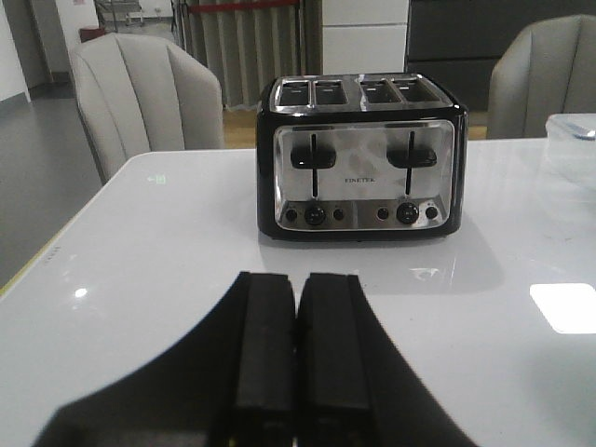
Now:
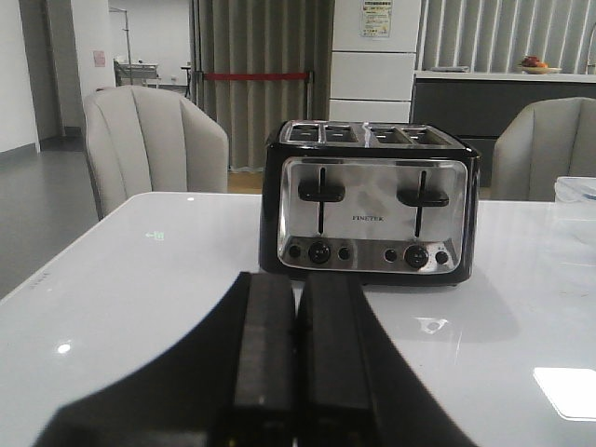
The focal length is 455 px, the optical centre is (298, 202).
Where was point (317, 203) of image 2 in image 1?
[309, 170]
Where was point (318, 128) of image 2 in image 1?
[308, 85]
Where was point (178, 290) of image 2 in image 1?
[184, 257]
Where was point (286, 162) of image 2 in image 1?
[277, 131]
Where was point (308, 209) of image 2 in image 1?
[302, 175]
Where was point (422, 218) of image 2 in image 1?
[412, 177]
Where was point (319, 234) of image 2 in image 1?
[314, 197]
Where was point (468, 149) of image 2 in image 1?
[456, 106]
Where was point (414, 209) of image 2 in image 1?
[404, 170]
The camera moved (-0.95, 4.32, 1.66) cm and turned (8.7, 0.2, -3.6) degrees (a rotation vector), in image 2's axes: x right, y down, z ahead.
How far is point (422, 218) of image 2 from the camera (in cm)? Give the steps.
Match in image 1: (412, 177)
Lens distortion: small
Without the rotation = (412, 177) rotated by (-8.7, -0.2, 3.6) degrees = (410, 253)
Shift in y = 253 - 218 = 35 px
Pixels from centre = 253 - 202 = 51 px
Depth = (focal length × move down - pixels from centre × move ahead) / shift = (455 × 4.32 - 51 × 1.66) / 35 = (1965.6 - 84.66) / 35 = 1880.94 / 35 = 53.7 cm
